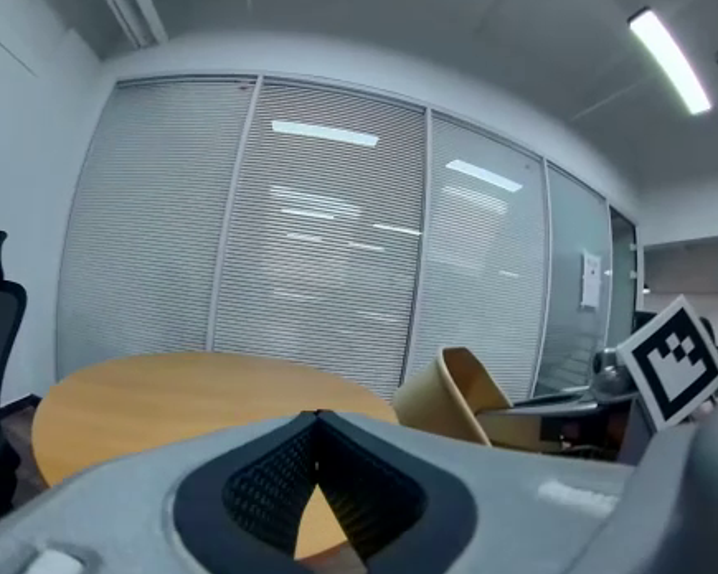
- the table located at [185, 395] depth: 0.576 m
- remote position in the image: not visible
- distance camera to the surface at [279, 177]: 1.248 m
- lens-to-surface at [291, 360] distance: 1.252 m
